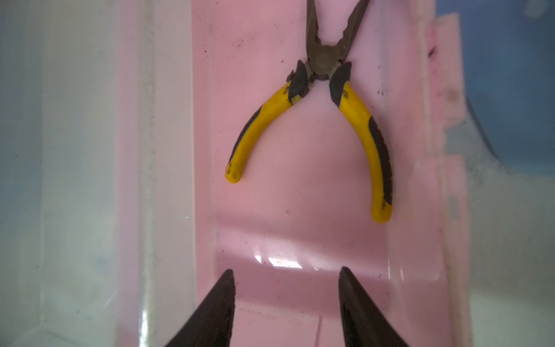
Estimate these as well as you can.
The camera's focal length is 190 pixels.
[request] How far is the gap you get pliers from the end effector fingertips?
[A] 8.3 in
[B] 5.0 in
[reply] [B]
